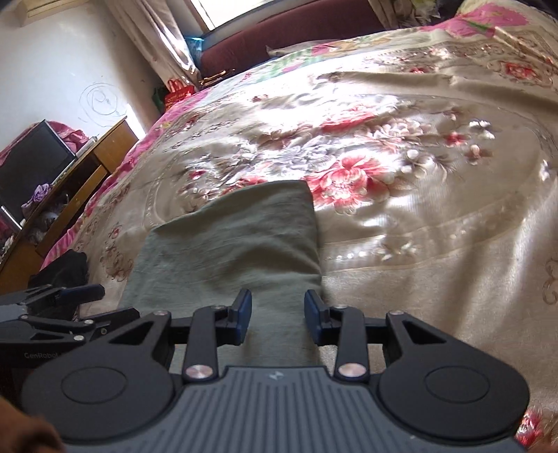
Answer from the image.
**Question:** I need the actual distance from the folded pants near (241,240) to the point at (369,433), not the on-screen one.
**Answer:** approx. 18.3 cm

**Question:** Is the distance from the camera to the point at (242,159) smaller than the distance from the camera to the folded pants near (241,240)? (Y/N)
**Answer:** N

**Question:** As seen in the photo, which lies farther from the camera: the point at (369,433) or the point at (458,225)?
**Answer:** the point at (458,225)

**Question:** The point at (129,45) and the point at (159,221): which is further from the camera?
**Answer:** the point at (129,45)

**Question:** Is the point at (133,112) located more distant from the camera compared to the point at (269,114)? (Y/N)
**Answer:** Y

